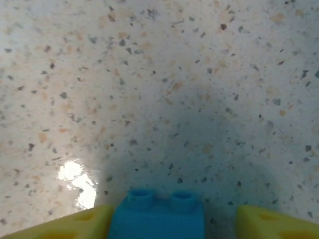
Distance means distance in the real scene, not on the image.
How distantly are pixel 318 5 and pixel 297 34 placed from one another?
0.01 meters

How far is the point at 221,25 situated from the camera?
0.304 ft

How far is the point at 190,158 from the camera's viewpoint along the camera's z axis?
0.313 ft

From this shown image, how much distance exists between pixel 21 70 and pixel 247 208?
0.341ft

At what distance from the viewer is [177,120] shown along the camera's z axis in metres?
0.10

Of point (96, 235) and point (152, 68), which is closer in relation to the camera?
point (96, 235)

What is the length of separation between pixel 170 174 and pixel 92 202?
3.5cm

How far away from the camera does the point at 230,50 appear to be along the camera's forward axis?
93mm

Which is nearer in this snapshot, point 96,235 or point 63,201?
point 96,235

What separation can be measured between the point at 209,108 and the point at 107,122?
41 millimetres

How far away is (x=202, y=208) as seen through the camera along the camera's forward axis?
0.295 ft

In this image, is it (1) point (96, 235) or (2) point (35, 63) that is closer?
(1) point (96, 235)

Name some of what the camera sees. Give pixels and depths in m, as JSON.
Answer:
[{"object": "blue brick", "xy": [155, 235], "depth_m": 0.080}, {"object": "speckled tabletop", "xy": [170, 69], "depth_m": 0.096}]

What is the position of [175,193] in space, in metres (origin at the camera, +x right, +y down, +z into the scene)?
(0.006, 0.029, 0.095)

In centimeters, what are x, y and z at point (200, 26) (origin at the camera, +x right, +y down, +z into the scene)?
(1.6, -3.6, 9.4)

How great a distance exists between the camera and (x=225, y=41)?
93mm

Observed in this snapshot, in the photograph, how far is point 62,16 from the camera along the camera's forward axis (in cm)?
10.0

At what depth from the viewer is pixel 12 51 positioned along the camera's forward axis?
0.339 ft
